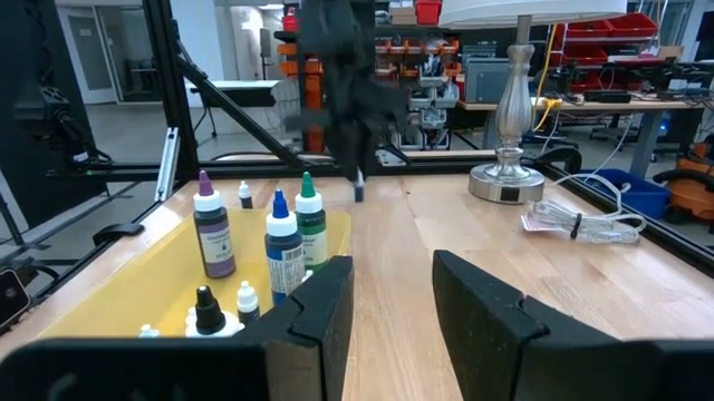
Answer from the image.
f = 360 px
[request] Test: the purple bottle seen at (209, 215) width greater than 50 millimetres?
[reply] no
[request] From end to end, how long is the purple bottle seen at (209, 215)? Measure in millimetres.
[reply] roughly 119 millimetres
[request] Tell me how far into the scene the green-tipped bottle seen at (308, 201) sits, measured from the camera. Measure in millimetres.
[reply] roughly 363 millimetres
[request] Which is the more distant of the lamp and the purple bottle seen at (209, 215)?
[reply] the lamp
